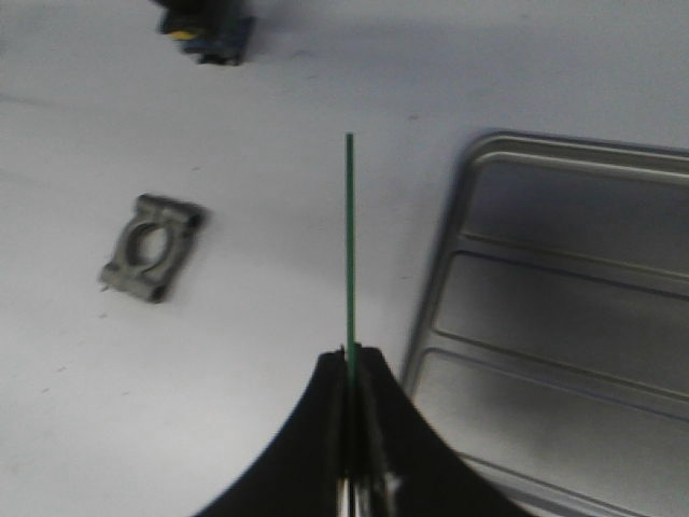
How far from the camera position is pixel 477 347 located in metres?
0.23

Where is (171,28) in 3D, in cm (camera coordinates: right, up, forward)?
(-8.9, 11.5, 28.1)

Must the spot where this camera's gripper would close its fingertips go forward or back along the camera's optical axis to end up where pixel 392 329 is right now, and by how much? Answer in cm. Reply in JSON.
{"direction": "forward", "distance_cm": 12.5}

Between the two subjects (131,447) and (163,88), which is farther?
(163,88)

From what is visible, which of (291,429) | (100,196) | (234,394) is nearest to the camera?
(291,429)

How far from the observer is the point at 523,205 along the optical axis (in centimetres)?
23.4

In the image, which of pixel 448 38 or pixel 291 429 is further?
pixel 448 38

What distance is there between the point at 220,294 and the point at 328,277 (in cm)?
6.0

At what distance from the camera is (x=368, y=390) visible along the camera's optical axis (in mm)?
93

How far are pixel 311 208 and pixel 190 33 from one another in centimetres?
11.2

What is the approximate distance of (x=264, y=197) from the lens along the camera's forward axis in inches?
11.07

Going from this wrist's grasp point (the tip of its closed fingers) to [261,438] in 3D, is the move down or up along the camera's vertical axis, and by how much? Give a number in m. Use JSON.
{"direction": "down", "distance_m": 0.058}

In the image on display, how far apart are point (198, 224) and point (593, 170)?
0.20 m

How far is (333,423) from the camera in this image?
84mm

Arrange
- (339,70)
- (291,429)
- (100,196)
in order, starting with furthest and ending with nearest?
(100,196)
(339,70)
(291,429)

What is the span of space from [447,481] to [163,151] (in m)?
0.28

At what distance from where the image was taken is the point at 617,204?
222mm

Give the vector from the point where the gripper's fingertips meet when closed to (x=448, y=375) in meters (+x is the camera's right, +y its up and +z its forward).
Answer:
(0.043, -0.023, 0.109)

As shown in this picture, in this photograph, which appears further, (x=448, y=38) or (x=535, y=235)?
(x=448, y=38)

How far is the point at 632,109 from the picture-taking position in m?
0.23

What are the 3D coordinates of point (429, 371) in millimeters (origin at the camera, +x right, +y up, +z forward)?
(38, -54, 229)

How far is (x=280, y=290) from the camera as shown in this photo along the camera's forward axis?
10.41 inches

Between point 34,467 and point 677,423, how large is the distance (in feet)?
1.00

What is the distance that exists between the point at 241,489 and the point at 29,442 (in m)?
0.28

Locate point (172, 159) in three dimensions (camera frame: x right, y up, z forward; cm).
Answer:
(-9.7, 5.0, 30.8)

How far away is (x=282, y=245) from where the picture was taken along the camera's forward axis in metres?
0.27

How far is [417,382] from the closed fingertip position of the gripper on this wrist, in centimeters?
11.9
